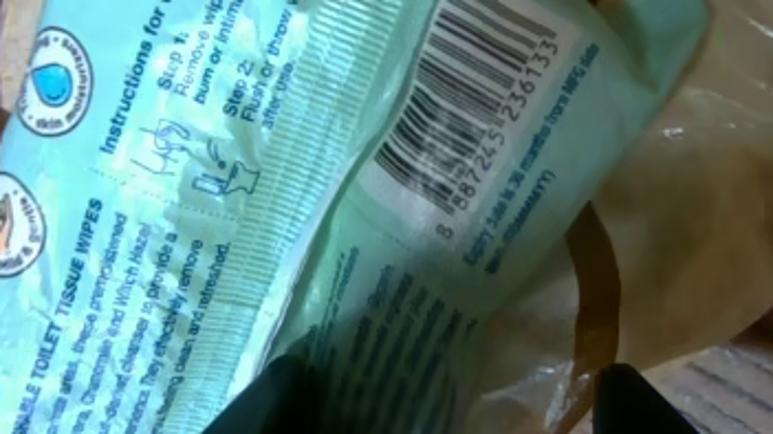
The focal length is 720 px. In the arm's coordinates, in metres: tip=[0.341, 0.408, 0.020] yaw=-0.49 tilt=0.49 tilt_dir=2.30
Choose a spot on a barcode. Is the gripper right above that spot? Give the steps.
Barcode: pixel (490, 58)
Spot straight below the gripper: (474, 398)
Error right in the image ≈ 0.005 m
Error up in the image ≈ 0.047 m
Image right, in the arm's axes = (cos(yaw), sin(yaw)) = (cos(-0.49), sin(-0.49)) = (0.882, -0.471)
Image up, in the arm's axes = (-sin(yaw), cos(yaw)) = (0.471, 0.882)
Move = error right × image right + error up × image up = 0.005 × (0.882, -0.471) + 0.047 × (0.471, 0.882) = (0.027, 0.039) m
Target = tip + move = (0.341, 0.408) + (0.027, 0.039) = (0.368, 0.447) m
Distance to move = √(0.027² + 0.039²) = 0.047 m
Lined up (within 0.02 m)? 0.047 ≥ 0.02, so no
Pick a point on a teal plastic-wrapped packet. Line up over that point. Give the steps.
Teal plastic-wrapped packet: pixel (338, 102)
Spot straight below the gripper: (474, 398)
Error right in the image ≈ -0.009 m
Error up in the image ≈ 0.042 m
Image right, in the arm's axes = (cos(yaw), sin(yaw)) = (cos(-0.49), sin(-0.49)) = (0.882, -0.471)
Image up, in the arm's axes = (-sin(yaw), cos(yaw)) = (0.471, 0.882)
Move = error right × image right + error up × image up = -0.009 × (0.882, -0.471) + 0.042 × (0.471, 0.882) = (0.012, 0.041) m
Target = tip + move = (0.341, 0.408) + (0.012, 0.041) = (0.353, 0.449) m
Distance to move = √(0.012² + 0.041²) = 0.043 m
Lined up before the move (within 0.02 m)? 0.043 ≥ 0.02, so no
